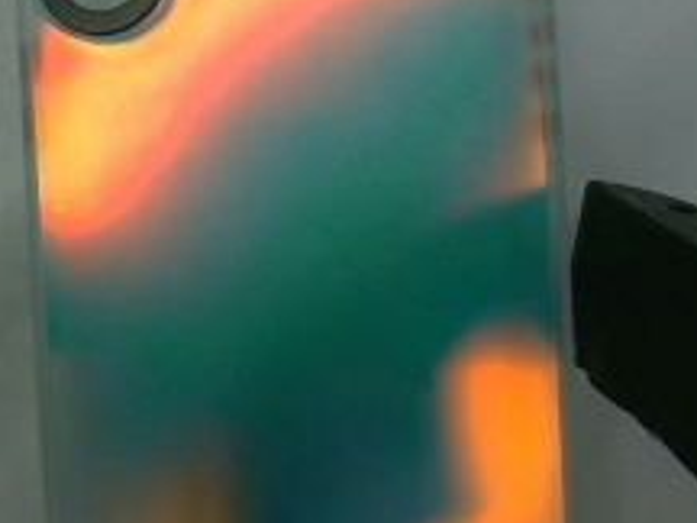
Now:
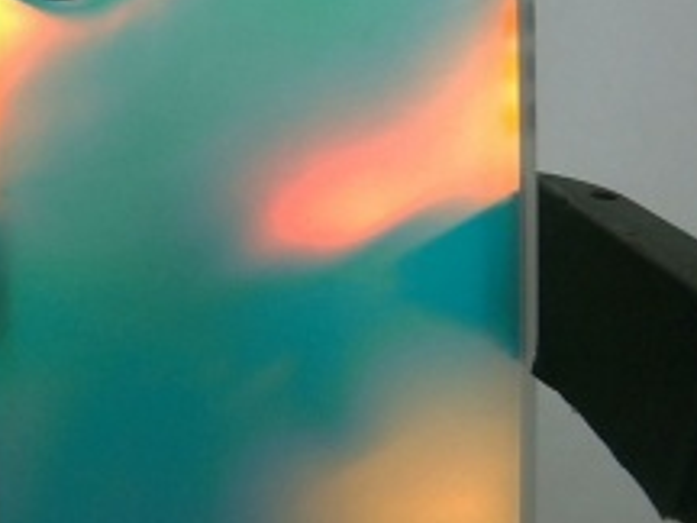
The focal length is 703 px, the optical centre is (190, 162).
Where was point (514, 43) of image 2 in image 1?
moved
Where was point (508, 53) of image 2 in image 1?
moved
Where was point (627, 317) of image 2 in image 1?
on the gripper
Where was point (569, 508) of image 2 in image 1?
out of view
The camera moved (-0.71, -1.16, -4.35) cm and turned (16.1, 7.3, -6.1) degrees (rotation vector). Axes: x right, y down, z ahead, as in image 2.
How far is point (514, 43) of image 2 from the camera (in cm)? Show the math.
In image 1: it moved, so can't triangulate
Depth: about 7.8 cm
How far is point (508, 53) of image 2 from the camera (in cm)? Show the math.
In image 1: it moved, so can't triangulate
Depth: about 7.8 cm
